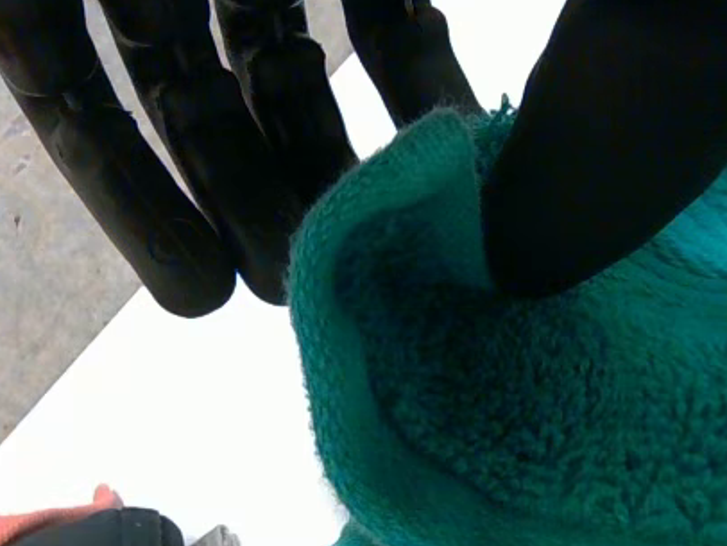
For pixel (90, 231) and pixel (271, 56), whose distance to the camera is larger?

My answer is pixel (90, 231).

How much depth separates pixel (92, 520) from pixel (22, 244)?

About 10.6 inches.

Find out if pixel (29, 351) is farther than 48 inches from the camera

no

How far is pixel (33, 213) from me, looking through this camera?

20.0 inches, roughly.

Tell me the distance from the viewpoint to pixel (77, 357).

Close to 21.3 inches.

